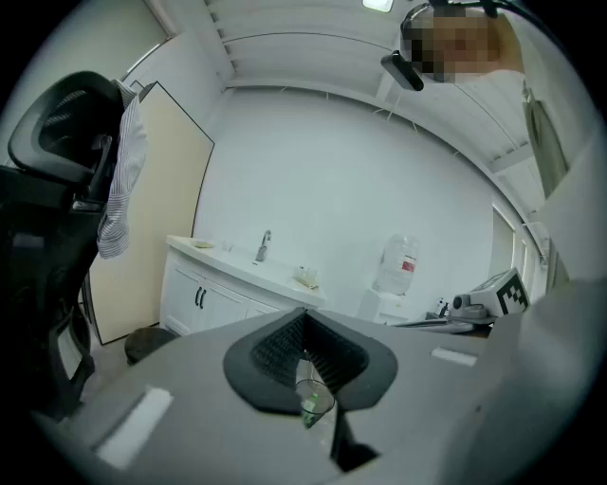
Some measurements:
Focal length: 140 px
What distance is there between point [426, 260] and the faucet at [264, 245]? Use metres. 1.461 m
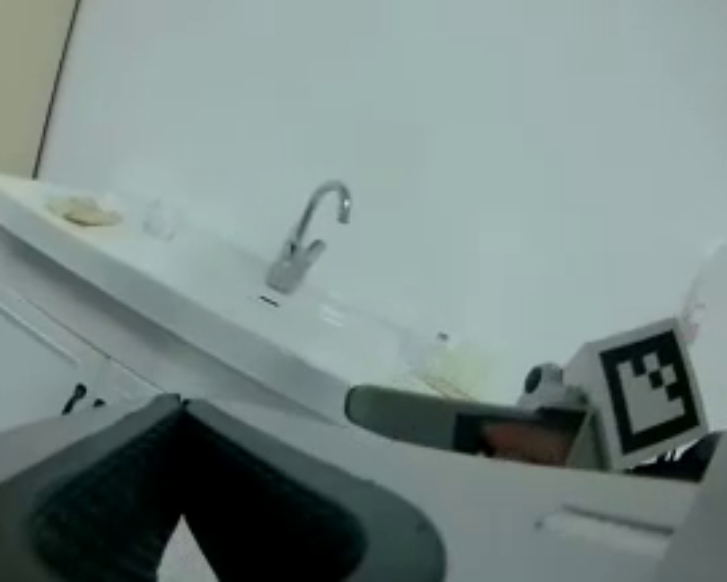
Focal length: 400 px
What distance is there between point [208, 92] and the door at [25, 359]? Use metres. 0.746 m
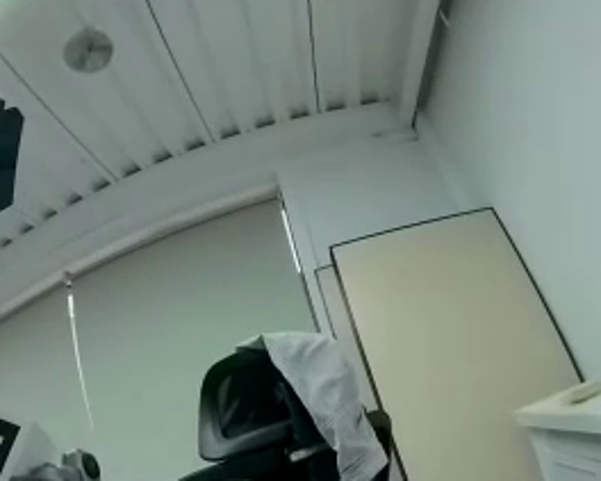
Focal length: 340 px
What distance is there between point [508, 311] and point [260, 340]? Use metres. 1.226 m
